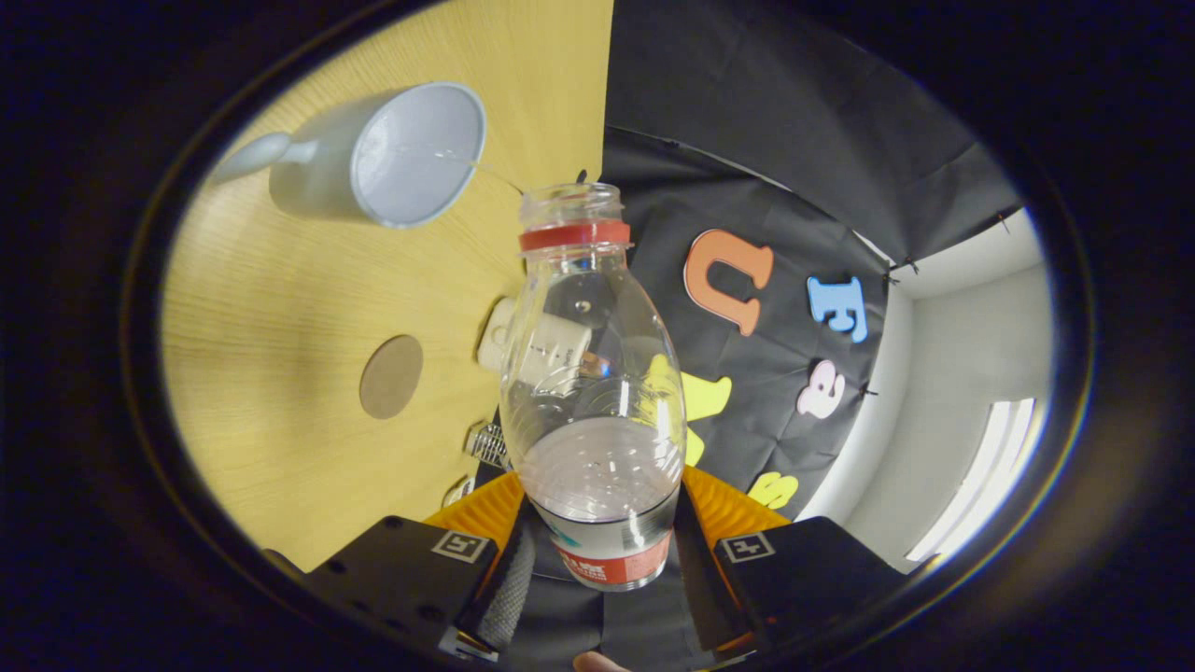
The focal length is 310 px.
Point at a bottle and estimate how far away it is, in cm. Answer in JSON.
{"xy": [591, 407], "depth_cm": 8.3}
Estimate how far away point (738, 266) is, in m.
0.858
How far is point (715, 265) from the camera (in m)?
0.849
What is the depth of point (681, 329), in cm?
83.8
